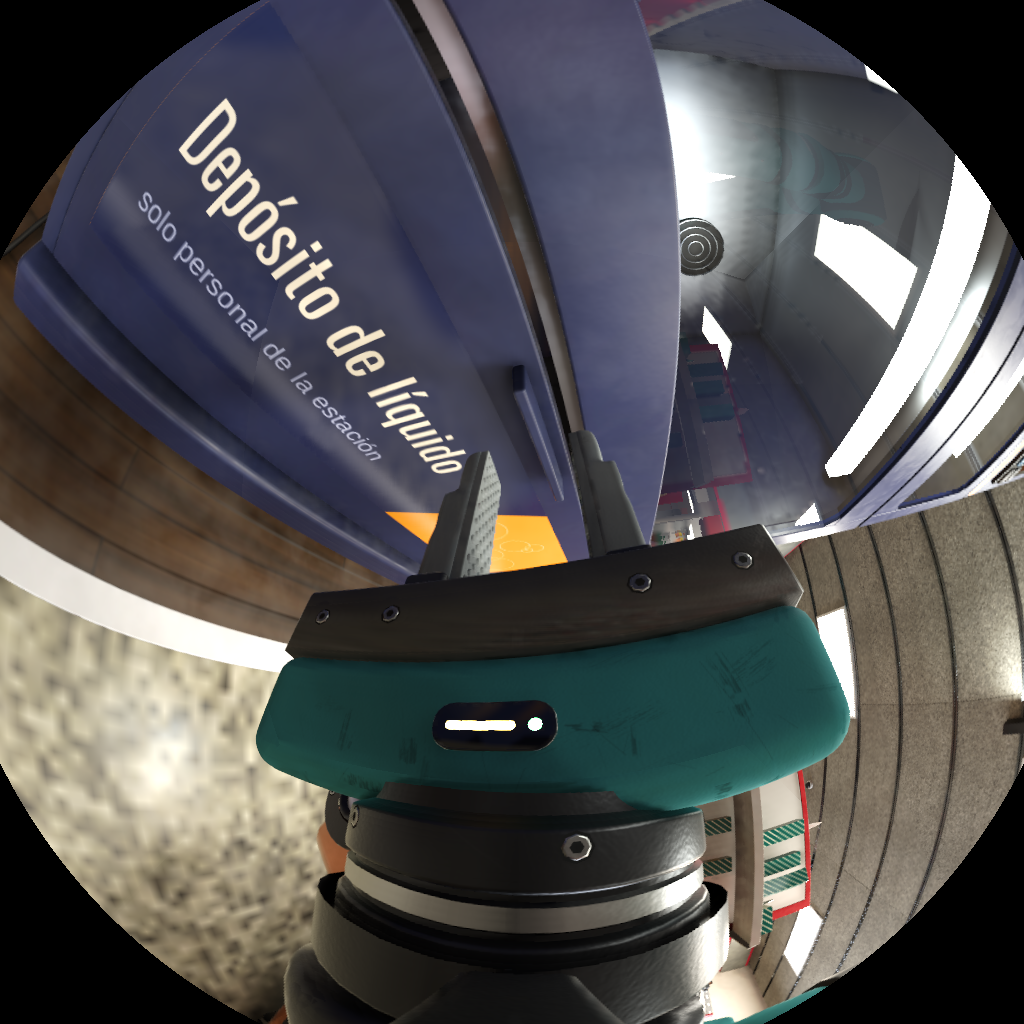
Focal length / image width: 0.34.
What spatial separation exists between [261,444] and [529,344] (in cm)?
21.9

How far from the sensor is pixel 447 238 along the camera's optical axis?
108 mm

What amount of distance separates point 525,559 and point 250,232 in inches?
17.03

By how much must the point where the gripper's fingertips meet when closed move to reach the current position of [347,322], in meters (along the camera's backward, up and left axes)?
(0.011, 0.072, 0.092)

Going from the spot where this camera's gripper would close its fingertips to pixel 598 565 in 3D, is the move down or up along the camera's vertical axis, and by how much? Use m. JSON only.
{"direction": "down", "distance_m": 0.033}

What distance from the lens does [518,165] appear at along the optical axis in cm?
7.8

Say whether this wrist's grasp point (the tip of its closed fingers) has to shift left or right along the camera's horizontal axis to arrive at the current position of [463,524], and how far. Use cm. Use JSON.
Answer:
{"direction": "left", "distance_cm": 2.5}

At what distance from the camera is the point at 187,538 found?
23.0 cm

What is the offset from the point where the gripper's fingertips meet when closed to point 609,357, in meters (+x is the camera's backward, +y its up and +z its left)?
(-0.011, 0.058, -0.041)

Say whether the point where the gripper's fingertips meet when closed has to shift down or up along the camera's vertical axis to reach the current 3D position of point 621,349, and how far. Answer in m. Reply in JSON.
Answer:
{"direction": "up", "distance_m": 0.060}

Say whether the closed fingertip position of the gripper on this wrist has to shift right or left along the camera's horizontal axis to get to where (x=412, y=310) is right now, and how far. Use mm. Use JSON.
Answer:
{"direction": "left", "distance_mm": 56}

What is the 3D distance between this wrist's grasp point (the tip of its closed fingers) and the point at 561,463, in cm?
11.0

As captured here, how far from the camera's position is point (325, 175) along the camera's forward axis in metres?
0.072

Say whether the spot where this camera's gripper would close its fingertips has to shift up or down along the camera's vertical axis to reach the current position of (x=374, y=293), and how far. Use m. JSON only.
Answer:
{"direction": "up", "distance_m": 0.078}

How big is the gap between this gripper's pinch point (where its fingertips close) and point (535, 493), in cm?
14.6

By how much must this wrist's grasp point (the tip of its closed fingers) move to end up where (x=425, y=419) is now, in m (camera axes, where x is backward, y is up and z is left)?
(-0.059, 0.036, 0.065)

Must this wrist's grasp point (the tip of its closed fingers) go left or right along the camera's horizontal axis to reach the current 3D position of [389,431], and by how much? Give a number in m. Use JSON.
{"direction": "left", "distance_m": 0.092}

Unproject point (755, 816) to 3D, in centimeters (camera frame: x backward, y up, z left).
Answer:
(-70.4, -117.8, -94.2)

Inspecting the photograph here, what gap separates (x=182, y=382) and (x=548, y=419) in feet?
0.863

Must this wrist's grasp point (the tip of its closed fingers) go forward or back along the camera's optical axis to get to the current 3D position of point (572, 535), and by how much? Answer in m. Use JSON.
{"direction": "forward", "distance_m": 0.230}
